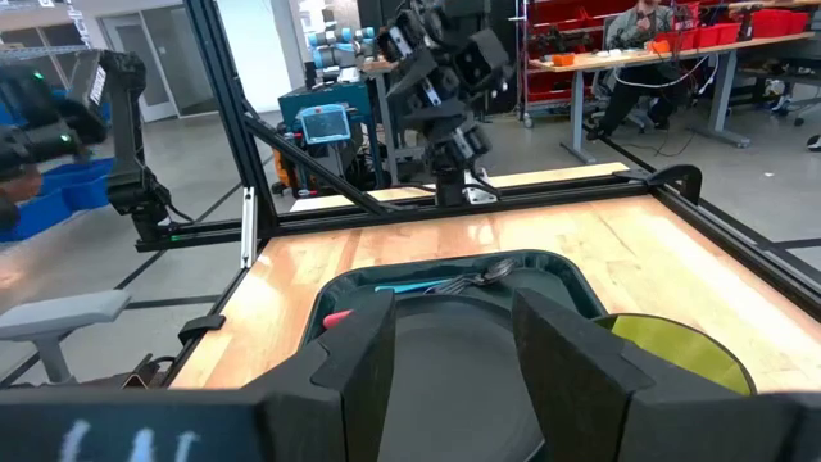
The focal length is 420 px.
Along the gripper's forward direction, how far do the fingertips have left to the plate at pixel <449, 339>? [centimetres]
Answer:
I'd say 28.0 cm.
